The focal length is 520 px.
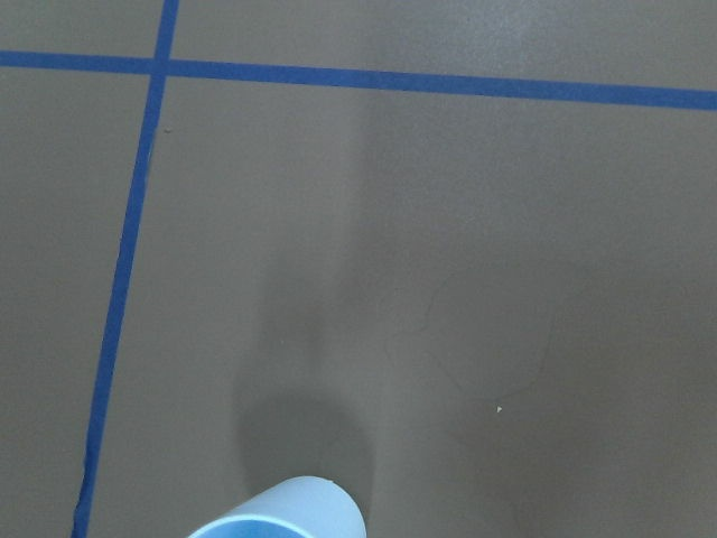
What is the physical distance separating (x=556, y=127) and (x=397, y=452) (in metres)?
0.187

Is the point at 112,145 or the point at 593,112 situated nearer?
the point at 593,112

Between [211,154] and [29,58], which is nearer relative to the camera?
[211,154]

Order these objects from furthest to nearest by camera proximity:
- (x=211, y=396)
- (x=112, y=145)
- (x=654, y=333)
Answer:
1. (x=112, y=145)
2. (x=211, y=396)
3. (x=654, y=333)

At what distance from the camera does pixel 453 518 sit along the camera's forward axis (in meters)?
0.258

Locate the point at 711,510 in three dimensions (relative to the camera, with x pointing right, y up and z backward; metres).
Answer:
(0.167, -0.115, -0.242)

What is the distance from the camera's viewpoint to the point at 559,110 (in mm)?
268

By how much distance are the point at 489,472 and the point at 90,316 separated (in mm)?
235

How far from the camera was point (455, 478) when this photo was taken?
26.0cm

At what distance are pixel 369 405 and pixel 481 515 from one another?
7.7 cm

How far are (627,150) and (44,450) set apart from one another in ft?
1.171

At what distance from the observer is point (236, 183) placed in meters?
0.290

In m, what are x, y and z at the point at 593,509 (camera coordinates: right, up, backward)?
(0.113, -0.117, -0.249)

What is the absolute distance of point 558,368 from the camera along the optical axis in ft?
0.845

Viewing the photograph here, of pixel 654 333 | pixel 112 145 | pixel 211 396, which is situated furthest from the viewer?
pixel 112 145

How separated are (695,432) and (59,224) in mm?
358

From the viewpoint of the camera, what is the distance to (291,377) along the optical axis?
277 mm

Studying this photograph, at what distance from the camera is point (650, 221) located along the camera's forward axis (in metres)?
0.257

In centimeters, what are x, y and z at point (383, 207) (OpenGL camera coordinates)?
(1.3, 3.2, -27.7)

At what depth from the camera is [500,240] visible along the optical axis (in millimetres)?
267

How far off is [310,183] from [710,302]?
21.0cm

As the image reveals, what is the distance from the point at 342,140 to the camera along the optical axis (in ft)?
0.931

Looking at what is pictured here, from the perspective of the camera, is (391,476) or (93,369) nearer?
(391,476)
